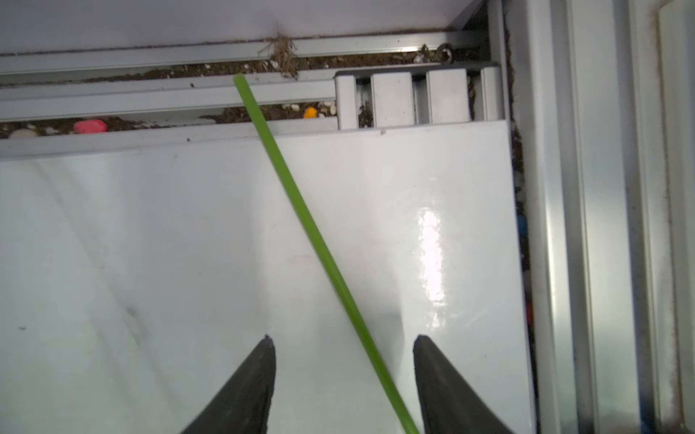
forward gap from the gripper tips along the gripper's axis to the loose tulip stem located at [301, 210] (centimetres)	3
